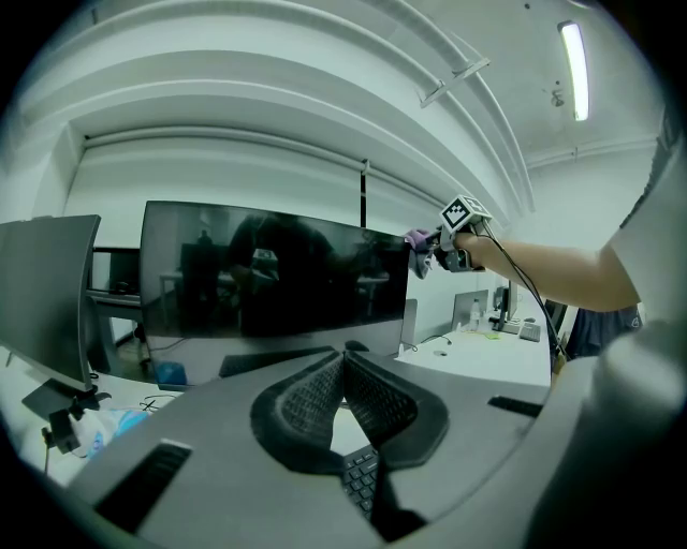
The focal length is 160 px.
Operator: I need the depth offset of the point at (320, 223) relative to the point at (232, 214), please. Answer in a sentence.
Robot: The difference in camera distance, the point at (320, 223) minus the point at (232, 214), is 85 millimeters.
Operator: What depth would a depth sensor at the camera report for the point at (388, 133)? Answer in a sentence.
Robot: In this image, the depth of the point at (388, 133) is roughly 758 millimeters.
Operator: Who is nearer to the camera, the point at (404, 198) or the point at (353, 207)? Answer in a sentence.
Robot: Comparing the point at (404, 198) with the point at (353, 207), the nearer to the camera is the point at (353, 207).
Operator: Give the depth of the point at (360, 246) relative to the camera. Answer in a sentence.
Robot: The distance between the camera and the point at (360, 246) comes out to 396 millimeters.
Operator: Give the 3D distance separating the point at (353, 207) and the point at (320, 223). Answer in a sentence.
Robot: The segment joining the point at (353, 207) and the point at (320, 223) has a length of 628 millimeters.
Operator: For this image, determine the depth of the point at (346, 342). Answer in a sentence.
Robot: Along the camera's viewing axis, the point at (346, 342) is 389 millimeters out.
